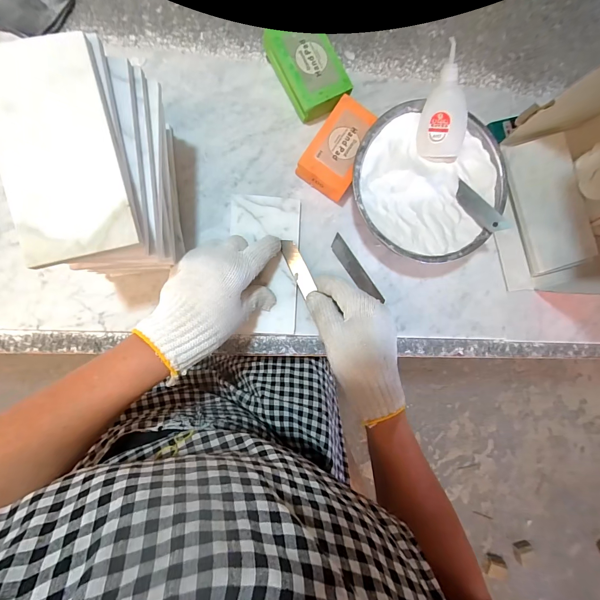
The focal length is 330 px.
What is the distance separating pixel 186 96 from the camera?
0.367 meters

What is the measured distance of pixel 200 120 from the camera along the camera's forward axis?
14.57 inches

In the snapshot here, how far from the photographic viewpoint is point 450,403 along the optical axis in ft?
4.114

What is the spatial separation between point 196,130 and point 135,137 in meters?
0.131

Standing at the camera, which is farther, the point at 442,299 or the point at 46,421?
the point at 442,299

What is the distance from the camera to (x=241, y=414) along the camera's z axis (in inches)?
15.34

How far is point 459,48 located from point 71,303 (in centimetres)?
54.5

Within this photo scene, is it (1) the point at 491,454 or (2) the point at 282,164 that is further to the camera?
(1) the point at 491,454

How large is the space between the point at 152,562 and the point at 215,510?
34mm

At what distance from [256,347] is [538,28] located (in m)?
0.543

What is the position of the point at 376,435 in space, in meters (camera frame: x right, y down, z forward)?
(0.070, 0.124, 0.301)

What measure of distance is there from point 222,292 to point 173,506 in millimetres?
160

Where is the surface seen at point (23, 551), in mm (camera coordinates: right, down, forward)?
(-123, 112, 147)

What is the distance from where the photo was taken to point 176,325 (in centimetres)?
27.1

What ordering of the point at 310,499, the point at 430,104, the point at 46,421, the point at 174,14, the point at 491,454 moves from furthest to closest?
the point at 491,454
the point at 174,14
the point at 430,104
the point at 46,421
the point at 310,499

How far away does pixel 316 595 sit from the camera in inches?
5.87

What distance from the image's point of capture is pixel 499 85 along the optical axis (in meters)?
0.419

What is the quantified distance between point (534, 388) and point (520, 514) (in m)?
0.503

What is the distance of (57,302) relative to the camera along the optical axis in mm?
344

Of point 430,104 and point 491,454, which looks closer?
point 430,104

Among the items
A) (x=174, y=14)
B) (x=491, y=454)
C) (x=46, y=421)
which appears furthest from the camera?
(x=491, y=454)

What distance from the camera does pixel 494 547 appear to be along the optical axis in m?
1.282

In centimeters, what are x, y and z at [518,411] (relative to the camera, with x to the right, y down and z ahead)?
(84.9, 43.5, 128.7)
